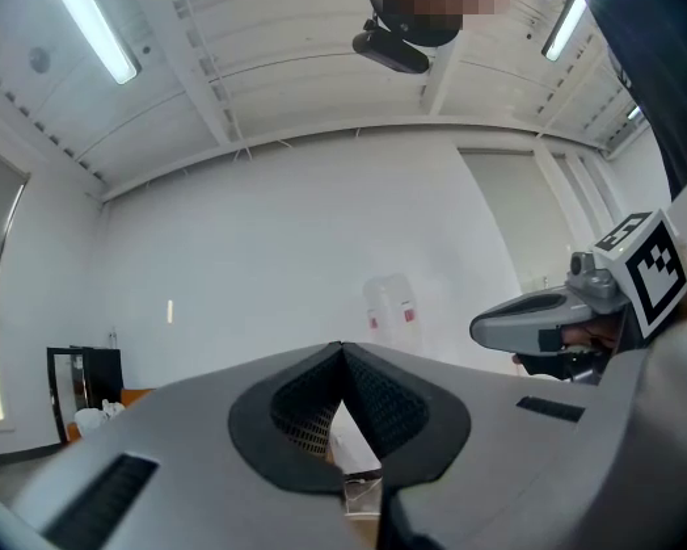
Operator: Estimate the camera's range to the spot at (460, 95). Answer in a sentence.
Robot: It's 142 centimetres away.
Operator: How far away does the spot at (421, 204) sit from the point where this was shot? Tell me briefly.
Robot: 152 centimetres or so.
Operator: Need depth of the spot at (450, 95) from the camera. Answer in a sentence.
Robot: It's roughly 143 centimetres from the lens.
Operator: What is the distance between the camera and the spot at (376, 255)? Tell me briefly.
Robot: About 144 centimetres from the camera.
Operator: Give me the range from the camera to the spot at (342, 323). Answer in a sentence.
Robot: It's about 135 centimetres away.
Operator: Tell me the distance from the camera to the spot at (269, 278). Tell me briefly.
Robot: Looks like 140 centimetres.
